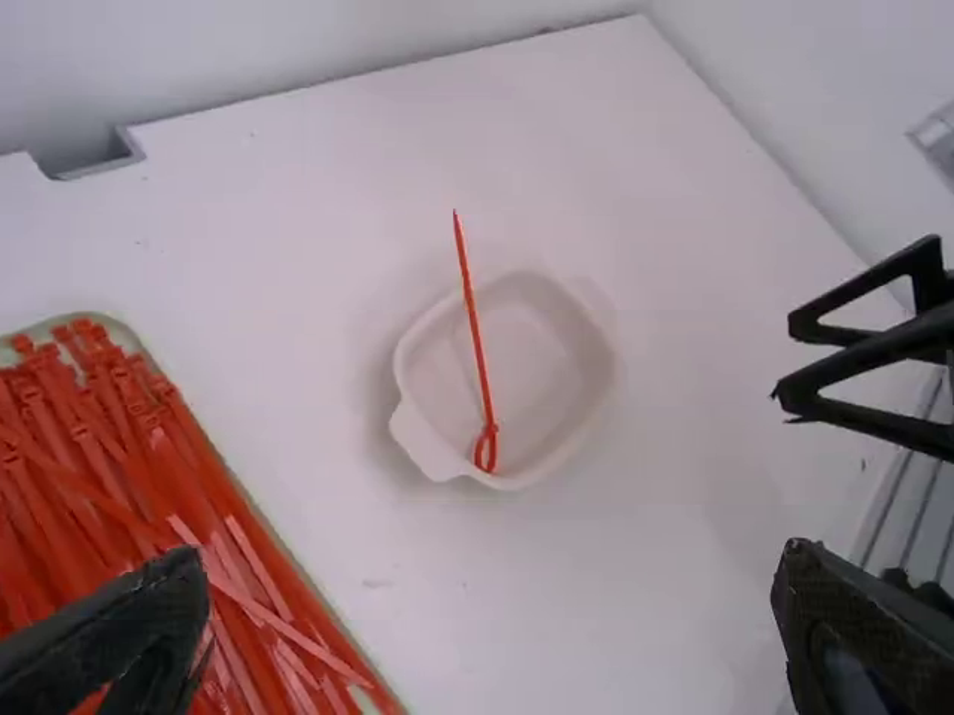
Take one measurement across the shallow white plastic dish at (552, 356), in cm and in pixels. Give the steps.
Real size ~ 15.3 cm
Edges: (427, 312), (570, 454)
Size in the image = sqrt((570 - 427)**2 + (454 - 312)**2) = 202 px
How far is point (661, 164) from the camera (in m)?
0.729
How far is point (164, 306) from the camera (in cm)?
39.1
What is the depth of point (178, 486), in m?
0.339
